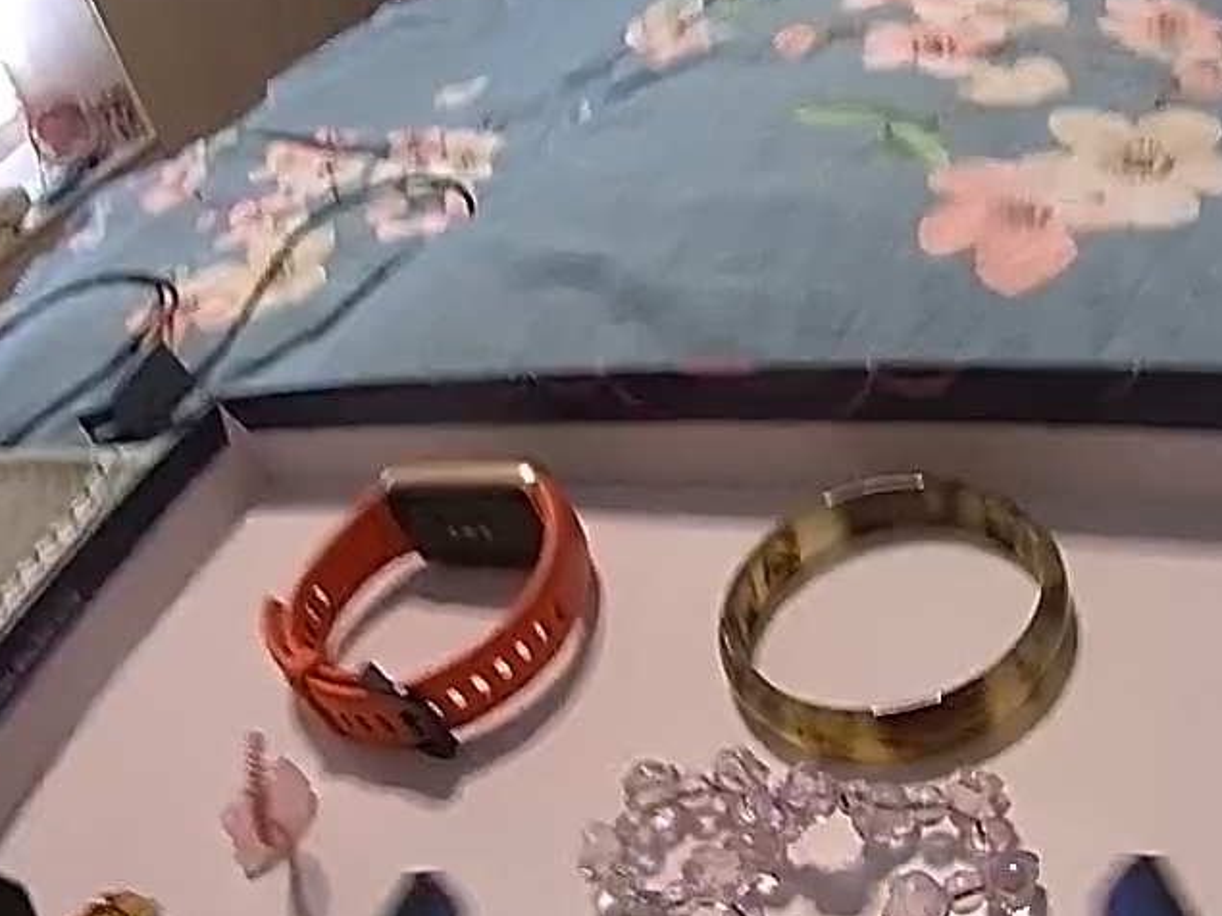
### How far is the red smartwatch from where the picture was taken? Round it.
24 cm

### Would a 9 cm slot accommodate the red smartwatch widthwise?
yes

